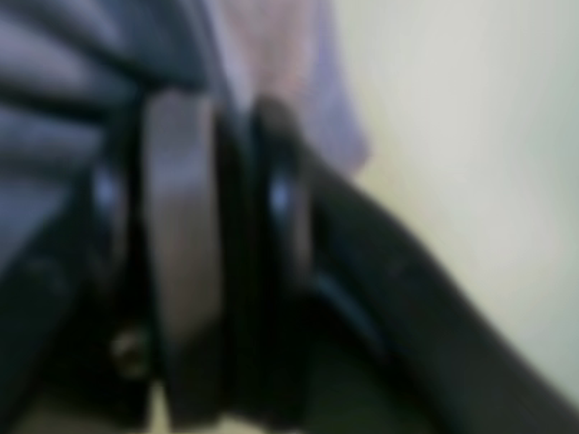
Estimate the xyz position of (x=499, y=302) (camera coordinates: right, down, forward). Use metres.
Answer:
(0.051, 0.021, 0.198)

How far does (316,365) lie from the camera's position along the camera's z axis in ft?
0.309

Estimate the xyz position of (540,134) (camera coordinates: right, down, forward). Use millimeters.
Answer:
(61, -20, 198)

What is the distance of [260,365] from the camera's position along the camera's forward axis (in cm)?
10.5

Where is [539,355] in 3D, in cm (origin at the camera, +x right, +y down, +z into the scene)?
(6.1, 3.4, 20.0)

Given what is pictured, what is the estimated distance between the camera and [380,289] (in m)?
0.081

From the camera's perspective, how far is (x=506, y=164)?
0.197 meters

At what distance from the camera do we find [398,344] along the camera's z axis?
0.075 metres

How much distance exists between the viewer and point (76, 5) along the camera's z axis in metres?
0.136

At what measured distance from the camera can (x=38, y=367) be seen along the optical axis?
70 mm

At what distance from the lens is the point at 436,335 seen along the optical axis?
0.075 meters

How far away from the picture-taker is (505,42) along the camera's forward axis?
19.5cm

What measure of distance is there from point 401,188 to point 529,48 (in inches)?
1.86
